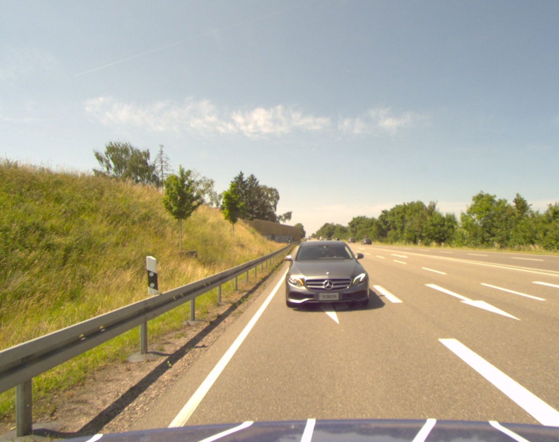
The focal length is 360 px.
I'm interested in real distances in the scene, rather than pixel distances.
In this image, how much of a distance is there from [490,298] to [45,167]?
20.9 meters

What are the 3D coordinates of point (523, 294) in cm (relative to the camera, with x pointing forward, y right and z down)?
(908, 676, 202)

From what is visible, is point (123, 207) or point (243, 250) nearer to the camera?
point (123, 207)

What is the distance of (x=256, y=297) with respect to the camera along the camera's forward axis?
1051cm

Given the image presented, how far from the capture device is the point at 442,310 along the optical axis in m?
7.60

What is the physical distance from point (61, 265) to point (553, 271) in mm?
19958

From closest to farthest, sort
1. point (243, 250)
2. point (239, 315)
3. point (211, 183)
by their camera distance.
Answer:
point (239, 315) < point (243, 250) < point (211, 183)

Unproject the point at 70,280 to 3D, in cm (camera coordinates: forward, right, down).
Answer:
(1375, -756, 224)

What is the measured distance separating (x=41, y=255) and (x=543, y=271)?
20.5 metres

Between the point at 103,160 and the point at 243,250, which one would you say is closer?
the point at 243,250

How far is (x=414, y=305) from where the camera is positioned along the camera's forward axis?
8.24m

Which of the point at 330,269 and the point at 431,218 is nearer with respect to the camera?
the point at 330,269

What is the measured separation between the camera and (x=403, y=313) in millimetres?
7350

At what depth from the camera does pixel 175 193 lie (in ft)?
69.2

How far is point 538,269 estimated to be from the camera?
48.4ft

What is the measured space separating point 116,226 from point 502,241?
1443 inches

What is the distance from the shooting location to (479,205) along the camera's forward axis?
40847mm

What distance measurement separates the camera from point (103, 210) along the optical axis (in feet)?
65.4

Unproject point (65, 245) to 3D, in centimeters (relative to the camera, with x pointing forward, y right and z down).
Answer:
(1539, -859, 107)

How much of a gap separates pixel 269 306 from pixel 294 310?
5.14 feet

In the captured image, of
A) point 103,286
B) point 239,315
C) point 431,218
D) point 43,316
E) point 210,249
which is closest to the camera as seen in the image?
point 239,315

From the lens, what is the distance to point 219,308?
8.63 meters

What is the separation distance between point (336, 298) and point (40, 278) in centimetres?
1127
